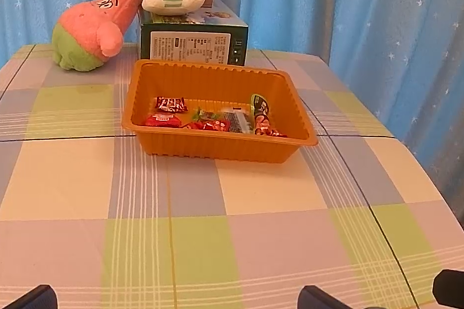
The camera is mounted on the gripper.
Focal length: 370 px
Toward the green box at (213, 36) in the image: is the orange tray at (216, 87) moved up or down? up
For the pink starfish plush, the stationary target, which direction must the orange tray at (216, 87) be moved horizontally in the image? left
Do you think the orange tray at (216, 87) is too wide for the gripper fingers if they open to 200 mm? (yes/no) yes
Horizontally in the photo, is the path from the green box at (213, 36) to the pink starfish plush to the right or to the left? left
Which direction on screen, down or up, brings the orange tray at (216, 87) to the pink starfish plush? up
